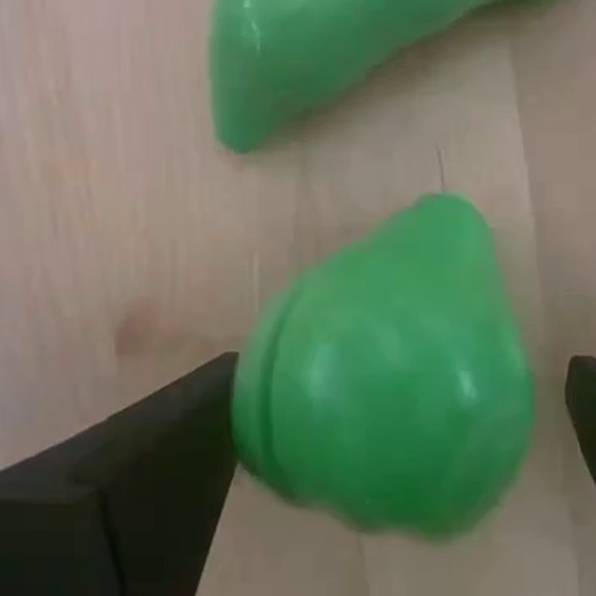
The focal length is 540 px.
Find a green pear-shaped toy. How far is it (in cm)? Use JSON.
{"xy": [386, 394], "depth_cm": 7.7}
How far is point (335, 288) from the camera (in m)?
0.086
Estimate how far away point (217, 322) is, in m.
0.118
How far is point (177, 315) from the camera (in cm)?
11.8
